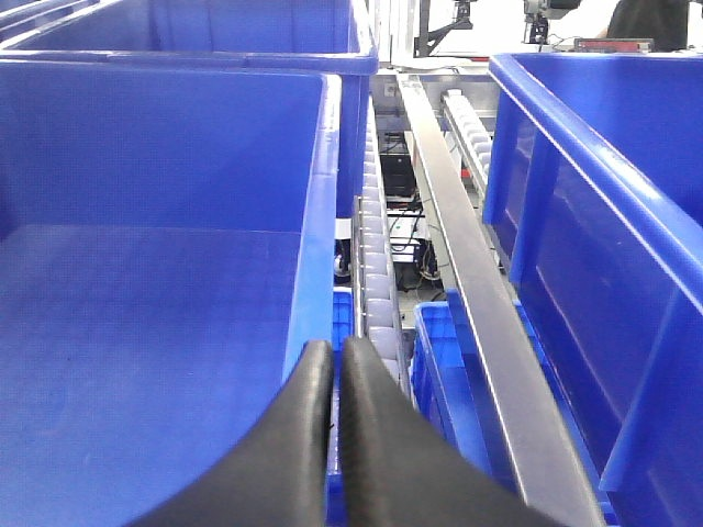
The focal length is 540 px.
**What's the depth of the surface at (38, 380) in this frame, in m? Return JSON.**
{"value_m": 0.366}

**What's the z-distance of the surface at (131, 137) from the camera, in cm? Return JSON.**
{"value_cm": 48.0}

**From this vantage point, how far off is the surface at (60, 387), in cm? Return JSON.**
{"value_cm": 36.1}

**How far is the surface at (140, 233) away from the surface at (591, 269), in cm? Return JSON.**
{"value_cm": 39.7}

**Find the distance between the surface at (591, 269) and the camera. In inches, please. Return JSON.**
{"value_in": 12.9}

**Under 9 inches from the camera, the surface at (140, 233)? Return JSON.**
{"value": false}

